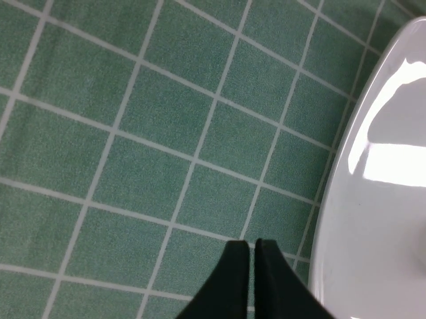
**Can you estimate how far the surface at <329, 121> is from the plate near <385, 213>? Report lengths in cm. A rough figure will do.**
Estimated: 8 centimetres.

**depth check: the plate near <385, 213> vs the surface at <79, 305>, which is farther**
The plate near <385, 213> lies farther out.

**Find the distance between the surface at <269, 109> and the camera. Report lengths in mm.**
About 252 millimetres from the camera.

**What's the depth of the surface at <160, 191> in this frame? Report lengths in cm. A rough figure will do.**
Close to 22 centimetres.

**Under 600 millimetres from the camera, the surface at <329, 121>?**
Yes

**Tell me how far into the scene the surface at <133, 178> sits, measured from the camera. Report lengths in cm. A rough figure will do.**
I'd estimate 22 centimetres.

